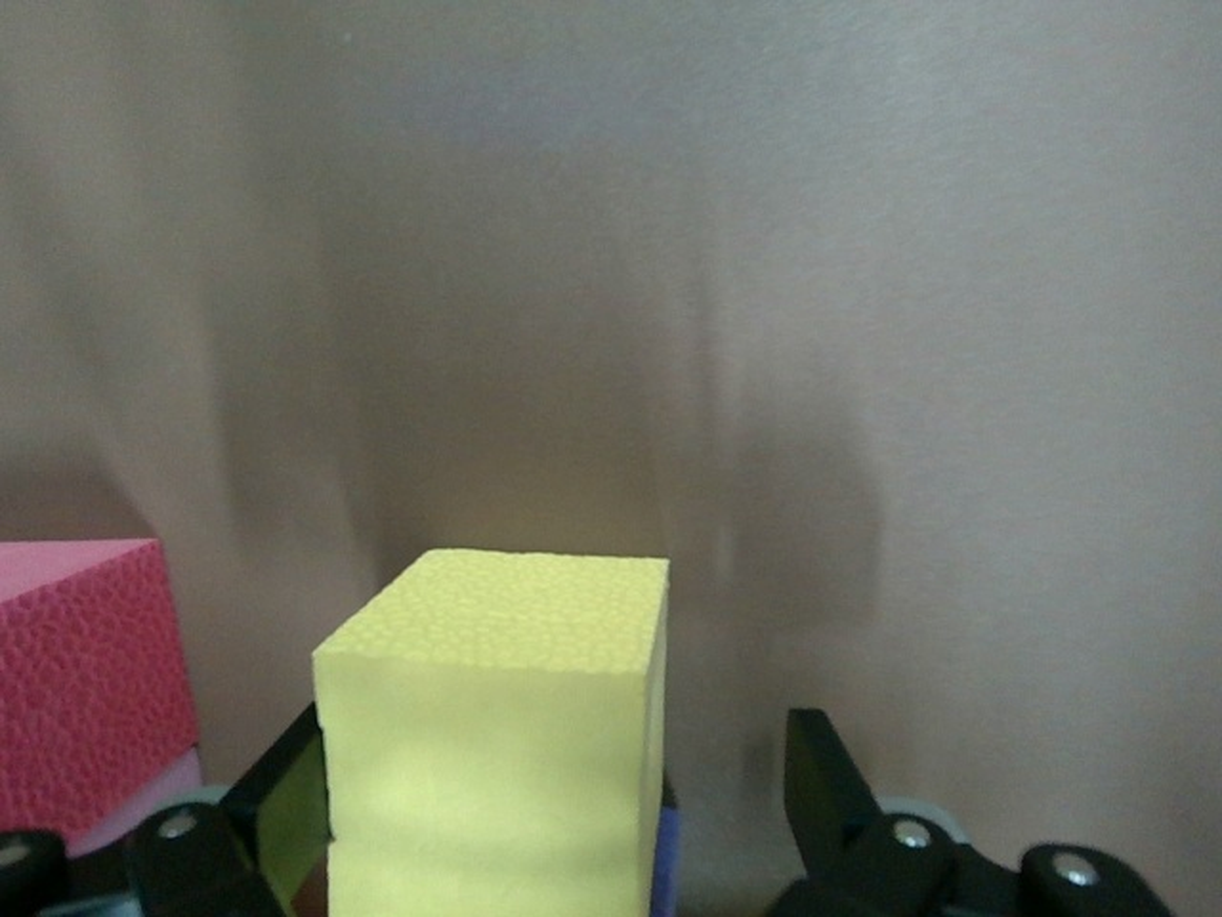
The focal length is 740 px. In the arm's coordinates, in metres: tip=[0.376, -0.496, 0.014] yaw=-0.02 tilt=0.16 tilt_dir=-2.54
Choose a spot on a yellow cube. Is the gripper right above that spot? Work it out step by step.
Yellow cube: at (499, 747)
Spot straight below the gripper: (570, 746)
Offset right in the picture: about -0.005 m
Offset up in the picture: about 0.020 m
Picture right, in the arm's axes = (cos(yaw), sin(yaw)) = (cos(-0.02), sin(-0.02)) = (1.000, -0.020)
Picture up, in the arm's axes = (-sin(yaw), cos(yaw)) = (0.020, 1.000)
Move = offset right * picture right + offset up * picture up = -0.005 * (1.000, -0.020) + 0.020 * (0.020, 1.000) = (-0.005, 0.020) m
Goal = tip + move = (0.376, -0.496) + (-0.005, 0.020) = (0.371, -0.476) m
Length of the move = sqrt((-0.005)^2 + 0.020^2) = 0.021 m
Lined up (within 0.02 m)? 0.021 >= 0.02, so no
